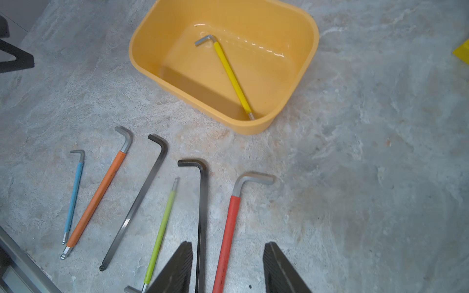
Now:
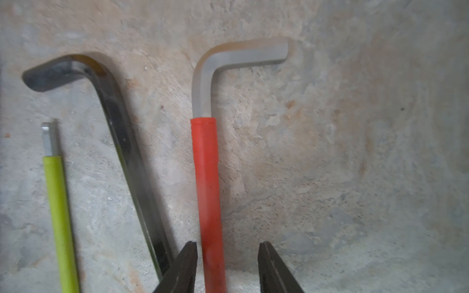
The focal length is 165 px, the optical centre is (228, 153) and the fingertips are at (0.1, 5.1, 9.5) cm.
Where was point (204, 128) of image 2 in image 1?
[235, 200]
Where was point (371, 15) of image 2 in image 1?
[308, 177]
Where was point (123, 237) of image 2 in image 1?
[186, 235]
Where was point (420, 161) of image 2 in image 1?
[325, 245]
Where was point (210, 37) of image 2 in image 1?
[246, 167]
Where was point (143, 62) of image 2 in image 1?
[219, 167]
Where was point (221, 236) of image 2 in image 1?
[230, 248]
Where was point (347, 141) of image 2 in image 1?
[293, 224]
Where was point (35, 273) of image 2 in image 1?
[141, 239]
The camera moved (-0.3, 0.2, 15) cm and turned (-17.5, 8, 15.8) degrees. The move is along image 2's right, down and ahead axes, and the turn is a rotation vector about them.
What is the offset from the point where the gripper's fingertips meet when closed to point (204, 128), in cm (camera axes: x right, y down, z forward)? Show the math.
In image 1: (235, 200)
Lens distortion: small, but non-square pixels can throw off triangulation
Estimated depth ≈ 8.7 cm
Right of the camera = (x - centre x) * depth / focal length = (204 - 228) * 8.7 / 165 = -1.3 cm
Down from the camera = (y - centre y) * depth / focal length = (128 - 153) * 8.7 / 165 = -1.3 cm
Offset = (right, down, depth) - fingertips = (-1.3, -1.3, 8.7) - (0.1, 5.1, 9.5) = (-1.4, -6.4, -0.8) cm
Between the fingers? no
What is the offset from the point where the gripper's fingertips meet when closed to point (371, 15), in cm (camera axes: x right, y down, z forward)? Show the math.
In image 1: (308, 177)
Lens distortion: small, but non-square pixels can throw off triangulation
Estimated depth ≈ 8.8 cm
Right of the camera ≈ 7.7 cm
Down from the camera ≈ -6.9 cm
Offset = (right, down, depth) - fingertips = (7.7, -6.9, 8.8) - (0.1, 5.1, 9.5) = (7.6, -12.0, -0.7) cm
Between the fingers? no
